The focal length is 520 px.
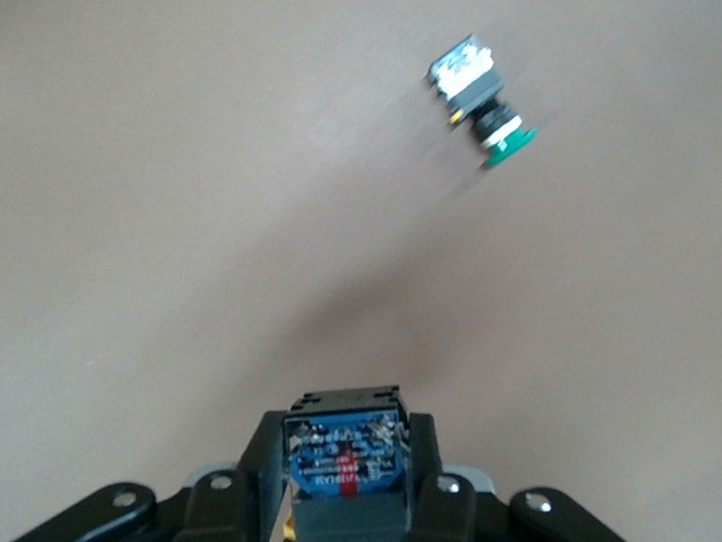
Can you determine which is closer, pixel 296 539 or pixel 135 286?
pixel 296 539

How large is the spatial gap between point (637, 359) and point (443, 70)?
26.0 centimetres

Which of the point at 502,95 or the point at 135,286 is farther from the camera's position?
the point at 135,286

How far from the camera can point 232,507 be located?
11.1 centimetres

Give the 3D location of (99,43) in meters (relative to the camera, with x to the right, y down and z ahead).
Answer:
(-0.173, -0.151, 0.344)

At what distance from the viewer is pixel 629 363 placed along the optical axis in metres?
0.386

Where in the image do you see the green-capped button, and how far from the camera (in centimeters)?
(482, 102), 32.3 centimeters

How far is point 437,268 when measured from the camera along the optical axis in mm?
372

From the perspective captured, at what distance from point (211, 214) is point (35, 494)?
255 millimetres

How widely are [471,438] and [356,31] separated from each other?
30.8 centimetres

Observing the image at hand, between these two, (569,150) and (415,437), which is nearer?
(415,437)

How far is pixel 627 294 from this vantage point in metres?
0.375

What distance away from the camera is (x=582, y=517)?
4.07 inches

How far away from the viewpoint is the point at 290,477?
5.72 inches

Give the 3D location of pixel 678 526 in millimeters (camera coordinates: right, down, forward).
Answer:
(259, 209, 412)

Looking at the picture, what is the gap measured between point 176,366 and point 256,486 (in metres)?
0.282

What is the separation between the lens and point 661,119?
0.351 m

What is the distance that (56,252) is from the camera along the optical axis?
36.9cm
